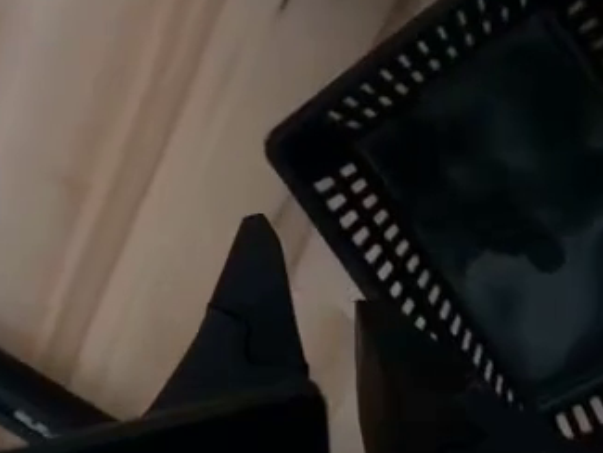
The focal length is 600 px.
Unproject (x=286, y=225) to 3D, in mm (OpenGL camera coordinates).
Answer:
(-6, 0, -247)

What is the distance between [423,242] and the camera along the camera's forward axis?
0.229 meters

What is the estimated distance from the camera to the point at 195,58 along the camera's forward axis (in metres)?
0.245

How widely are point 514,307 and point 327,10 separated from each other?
0.134m

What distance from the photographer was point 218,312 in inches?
3.12

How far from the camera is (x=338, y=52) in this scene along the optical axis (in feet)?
0.752

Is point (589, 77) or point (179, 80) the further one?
point (179, 80)

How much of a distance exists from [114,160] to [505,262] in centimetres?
16.8

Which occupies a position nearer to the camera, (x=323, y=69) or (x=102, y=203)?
(x=323, y=69)

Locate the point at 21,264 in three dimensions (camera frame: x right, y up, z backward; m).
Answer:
(-0.131, -0.018, -0.284)

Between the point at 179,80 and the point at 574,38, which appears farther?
the point at 179,80

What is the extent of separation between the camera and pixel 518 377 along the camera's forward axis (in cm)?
23.1

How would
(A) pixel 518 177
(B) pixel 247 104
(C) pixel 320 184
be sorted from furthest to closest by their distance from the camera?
(B) pixel 247 104 → (A) pixel 518 177 → (C) pixel 320 184

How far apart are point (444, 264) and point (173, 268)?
4.56 inches

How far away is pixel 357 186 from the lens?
22.2 centimetres

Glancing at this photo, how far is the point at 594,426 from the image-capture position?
0.217 metres

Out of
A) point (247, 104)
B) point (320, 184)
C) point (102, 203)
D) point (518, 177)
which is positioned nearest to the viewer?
point (320, 184)

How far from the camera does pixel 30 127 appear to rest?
0.270 metres

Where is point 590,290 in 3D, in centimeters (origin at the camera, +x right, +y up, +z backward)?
(10.7, -2.4, -21.8)

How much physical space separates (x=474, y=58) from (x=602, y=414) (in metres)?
0.141

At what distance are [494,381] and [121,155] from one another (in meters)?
0.180

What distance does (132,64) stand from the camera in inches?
9.92

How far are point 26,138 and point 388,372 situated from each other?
0.244 metres
